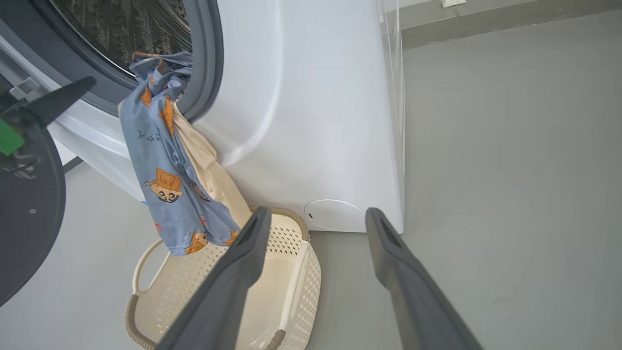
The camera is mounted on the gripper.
Report the depth difference of the spot at pixel (168, 41) with respect to the round service cover at (336, 216). Use millimeters.
124 mm.
the spot at pixel (548, 163) further from lens than the basket at (306, 292)
Return a boolean.
True
